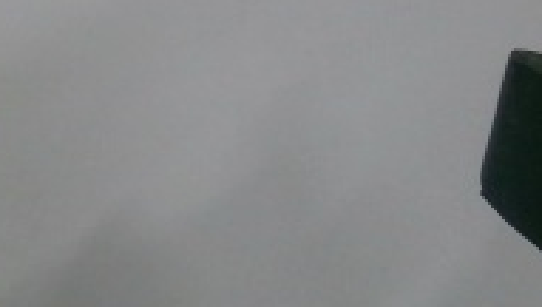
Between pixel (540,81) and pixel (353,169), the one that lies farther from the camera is pixel (353,169).
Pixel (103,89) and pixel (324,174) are 6.2 cm apart.
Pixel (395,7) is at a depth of 20.0 cm.
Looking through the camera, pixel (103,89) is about 16.0 cm away.
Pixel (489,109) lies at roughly 18.7 cm from the camera.
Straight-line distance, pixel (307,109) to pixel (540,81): 8.6 cm.
